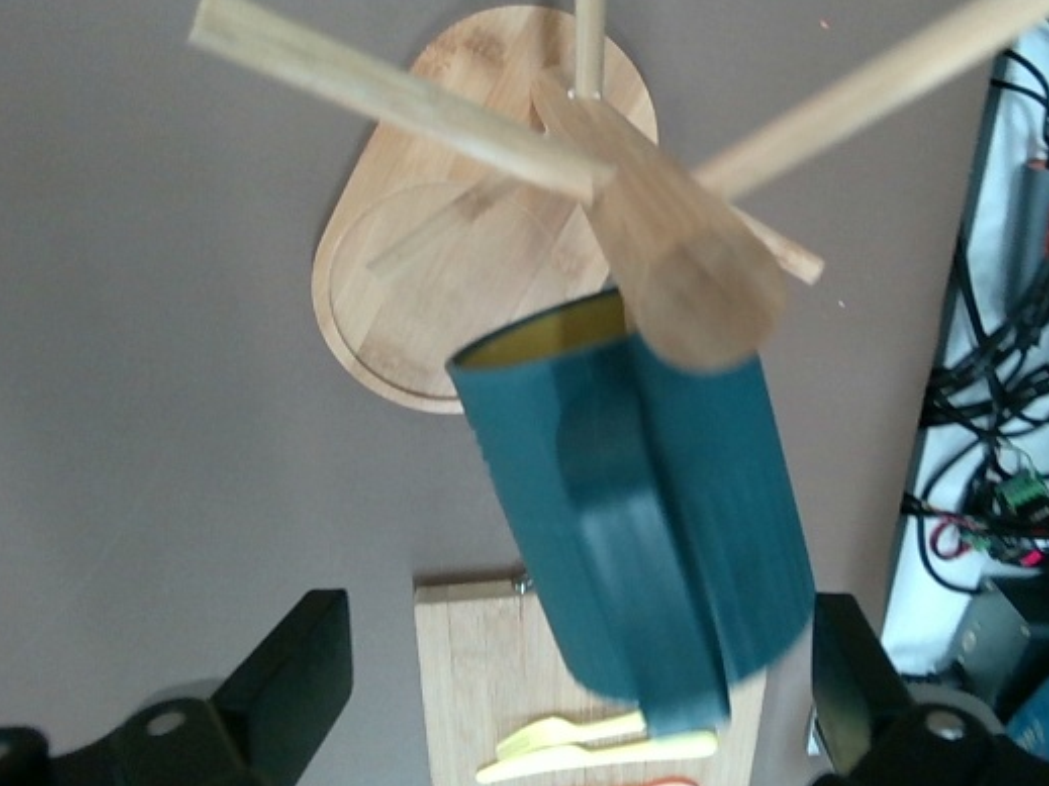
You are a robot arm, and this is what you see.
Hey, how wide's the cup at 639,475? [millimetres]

Approx. 68 mm.

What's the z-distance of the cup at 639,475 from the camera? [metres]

Approx. 0.150 m.

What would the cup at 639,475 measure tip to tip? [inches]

Approx. 3.8 in.

